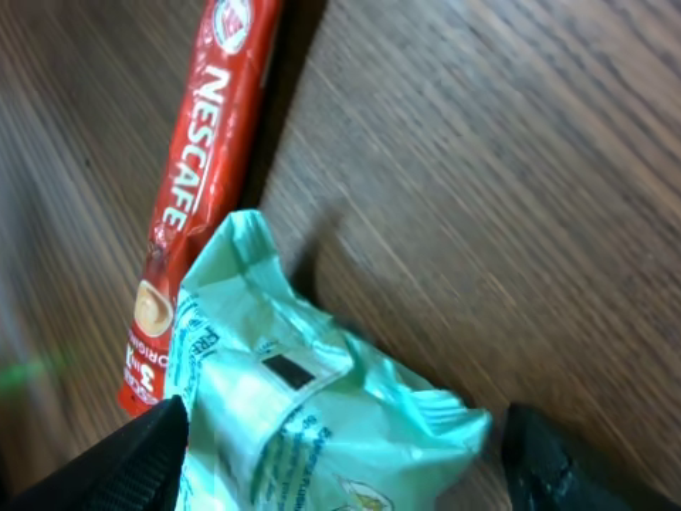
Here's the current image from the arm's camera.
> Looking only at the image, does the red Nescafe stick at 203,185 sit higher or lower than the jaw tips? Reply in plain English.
The red Nescafe stick at 203,185 is higher in the image.
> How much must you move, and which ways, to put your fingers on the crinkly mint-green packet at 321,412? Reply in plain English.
4 millimetres left, 9 millimetres up and 6 millimetres back in the hand's frame.
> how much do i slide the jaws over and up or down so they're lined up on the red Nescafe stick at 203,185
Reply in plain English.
Move the gripper 39 millimetres left and 36 millimetres up.
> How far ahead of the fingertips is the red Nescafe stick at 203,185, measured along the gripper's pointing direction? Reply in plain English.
The red Nescafe stick at 203,185 is 50 millimetres ahead.
